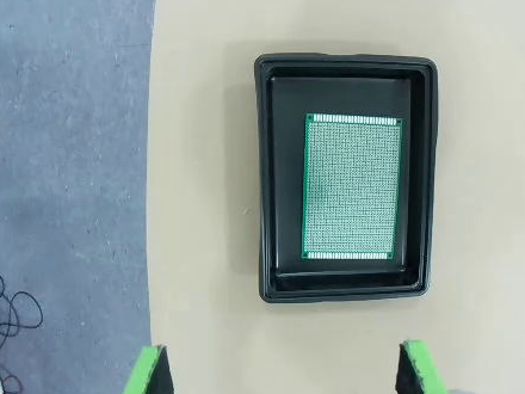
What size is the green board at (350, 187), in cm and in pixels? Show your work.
Physical span: about 12.0 cm
Edges: (348, 260), (354, 115)
Apparent span = sqrt((354 - 348)^2 + (260 - 115)^2) = 145 px
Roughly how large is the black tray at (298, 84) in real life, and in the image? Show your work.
Physical span: about 18.8 cm
Edges: (345, 56), (345, 299)
Apparent span = 299 - 56 = 243 px
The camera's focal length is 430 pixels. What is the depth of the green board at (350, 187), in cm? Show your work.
Depth = focal length * physical span / apparent span = 430 * 12.0 / 145 = 35.6 cm
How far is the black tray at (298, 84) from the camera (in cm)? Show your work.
Depth = focal length * physical span / apparent span = 430 * 18.8 / 243 = 33.3 cm
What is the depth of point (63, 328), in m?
1.309
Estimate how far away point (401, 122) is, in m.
0.337
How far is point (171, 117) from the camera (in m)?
0.332
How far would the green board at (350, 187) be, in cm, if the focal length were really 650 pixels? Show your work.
Depth = focal length * physical span / apparent span = 650 * 12.0 / 145 = 53.8 cm
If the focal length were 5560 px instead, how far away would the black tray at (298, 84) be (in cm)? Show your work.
Depth = focal length * physical span / apparent span = 5560 * 18.8 / 243 = 430.2 cm
